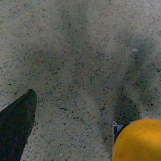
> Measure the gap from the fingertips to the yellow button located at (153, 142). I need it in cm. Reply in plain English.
I'd put it at 3.6 centimetres.
